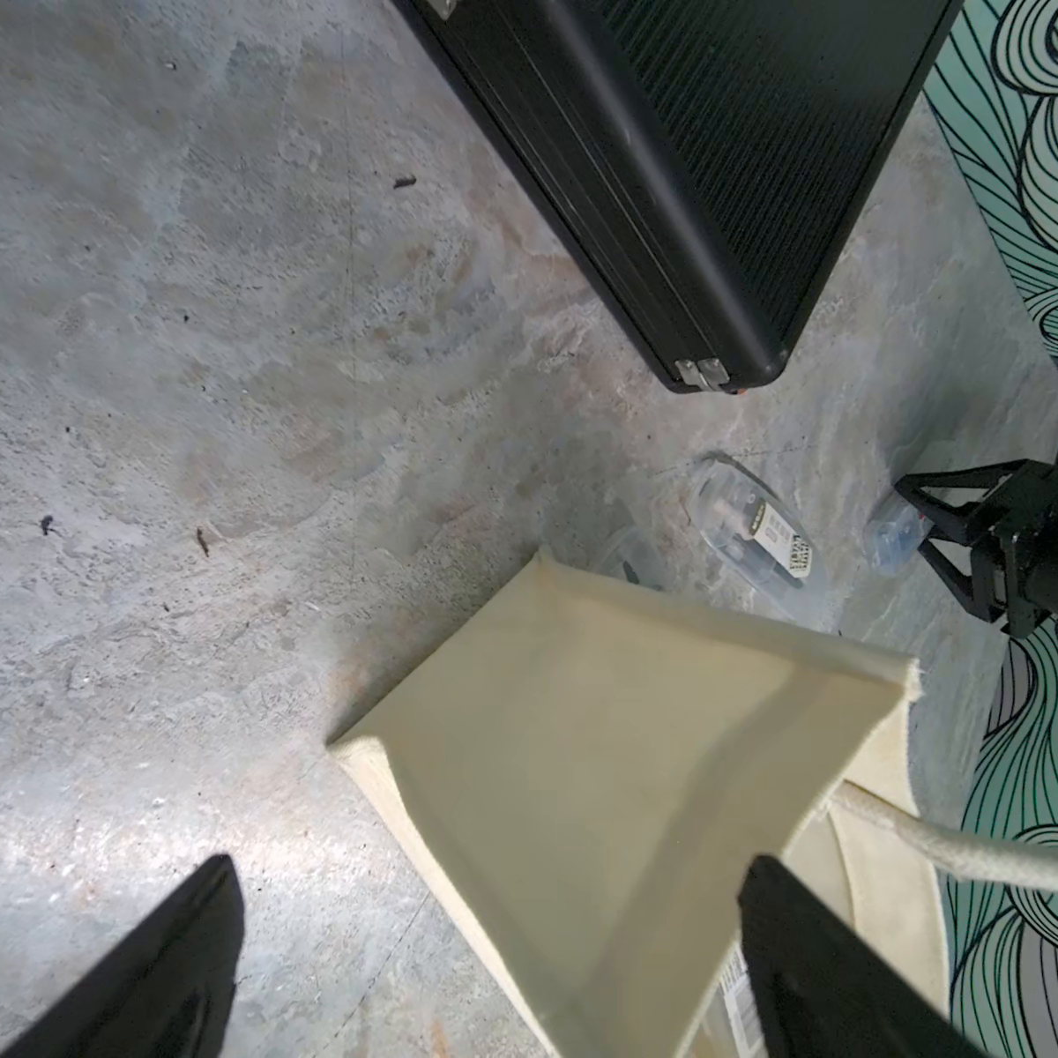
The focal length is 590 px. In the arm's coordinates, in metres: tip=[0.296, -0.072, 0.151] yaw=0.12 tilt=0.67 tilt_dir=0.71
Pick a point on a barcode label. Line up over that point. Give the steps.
Barcode label: at (774, 534)
Spot straight below the gripper: (268, 647)
Error right in the image ≈ 0.287 m
Error up in the image ≈ 0.023 m
Image right, in the arm's axes = (cos(yaw), sin(yaw)) = (cos(0.12), sin(0.12)) = (0.993, 0.120)
Image up, in the arm's axes = (-sin(yaw), cos(yaw)) = (-0.120, 0.993)
Move = error right × image right + error up × image up = 0.287 × (0.993, 0.120) + 0.023 × (-0.120, 0.993) = (0.282, 0.057) m
New position = tip + move = (0.296, -0.072) + (0.282, 0.057) = (0.578, -0.015) m
Distance to move = √(0.282² + 0.057²) = 0.288 m
Lined up to begin with (within 0.02 m)? 0.288 ≥ 0.02, so no
